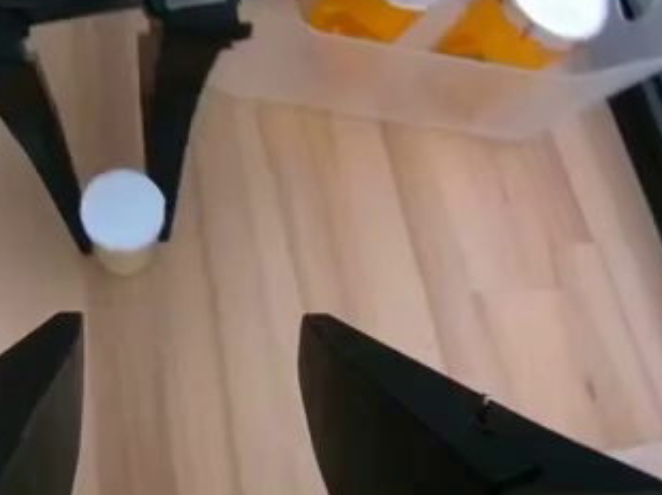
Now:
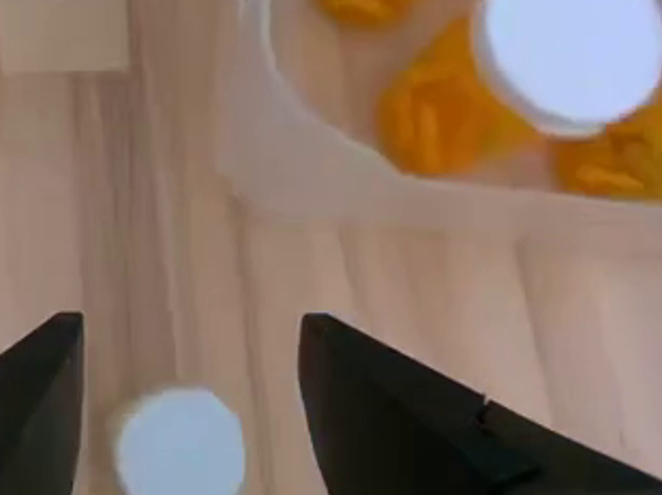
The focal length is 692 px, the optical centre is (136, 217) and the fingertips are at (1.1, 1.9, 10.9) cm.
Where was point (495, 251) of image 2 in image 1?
[368, 128]
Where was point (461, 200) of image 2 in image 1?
[354, 60]
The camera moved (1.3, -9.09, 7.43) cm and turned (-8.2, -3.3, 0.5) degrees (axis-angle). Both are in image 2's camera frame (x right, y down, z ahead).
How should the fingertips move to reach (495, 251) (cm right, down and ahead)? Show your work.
In image 1: (368, 128)
Lens distortion: small
With the camera's turn undone = (368, 128) rotated by (8.2, 3.3, -0.5) degrees = (420, 19)
Shift in y = 19 - 251 = -232 px
Pixels from centre = 19 - 217 = -198 px
Depth = (focal length * move down - pixels from centre * move ahead) / shift = (692 * (-9.09) - (-198) * 7.43) / (-232) = (-6290.28 - (-1471.14)) / (-232) = -4819.14 / (-232) = 20.8 cm
Right of the camera = (x - centre x) * depth / focal length = (495 - 136) * 20.8 / 692 = 10.8 cm
Down from the camera = (y - centre y) * depth / focal length = (251 - 217) * 20.8 / 692 = 1.0 cm
From the fingertips = (right, down, depth) - fingertips = (10.8, 1.0, 20.8) - (1.1, 1.9, 10.9) = (9.7, -0.9, 9.9) cm
Would the fingertips close on that exact spot? no
